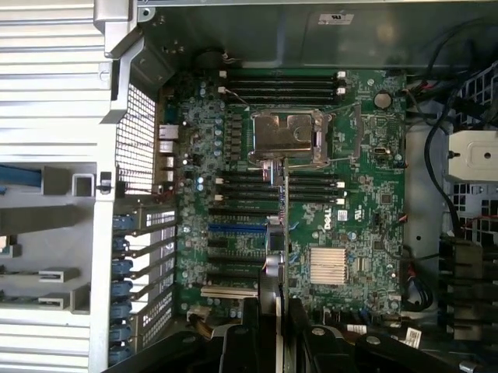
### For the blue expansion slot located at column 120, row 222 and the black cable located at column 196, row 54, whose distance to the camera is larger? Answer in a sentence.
The black cable is farther.

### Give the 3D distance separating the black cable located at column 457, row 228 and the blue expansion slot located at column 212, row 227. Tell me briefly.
29.2 cm

